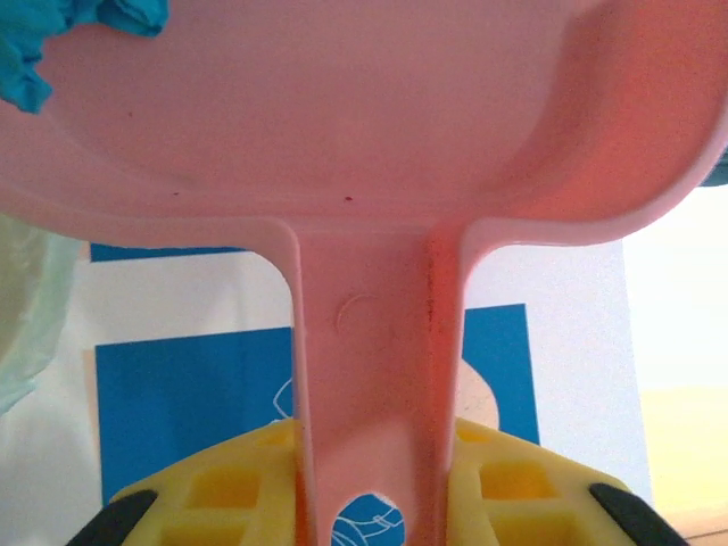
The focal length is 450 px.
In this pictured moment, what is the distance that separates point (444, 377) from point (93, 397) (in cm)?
65.2

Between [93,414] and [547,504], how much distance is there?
2.179 feet

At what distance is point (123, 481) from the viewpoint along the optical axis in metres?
0.583

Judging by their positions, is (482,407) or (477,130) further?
(482,407)

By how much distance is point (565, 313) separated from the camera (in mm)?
705

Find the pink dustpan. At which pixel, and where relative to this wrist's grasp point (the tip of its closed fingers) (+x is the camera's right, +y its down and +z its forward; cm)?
(342, 126), offset (-0.6, -6.5, -0.1)

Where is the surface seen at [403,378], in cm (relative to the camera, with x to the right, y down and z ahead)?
(0.6, 1.6, 7.0)

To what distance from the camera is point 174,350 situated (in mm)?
609

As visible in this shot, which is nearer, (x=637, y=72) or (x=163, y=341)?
(x=637, y=72)

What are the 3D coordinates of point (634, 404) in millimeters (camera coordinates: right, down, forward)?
(435, 213, 715)

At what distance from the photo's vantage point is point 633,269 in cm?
77.9

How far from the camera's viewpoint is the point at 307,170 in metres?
0.092

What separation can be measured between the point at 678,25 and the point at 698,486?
0.972 metres

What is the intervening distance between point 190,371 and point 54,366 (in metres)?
0.171

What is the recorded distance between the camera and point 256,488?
71 mm

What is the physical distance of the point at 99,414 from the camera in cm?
58.5

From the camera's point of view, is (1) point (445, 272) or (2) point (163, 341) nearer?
(1) point (445, 272)

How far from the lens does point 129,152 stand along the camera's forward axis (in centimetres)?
8.6
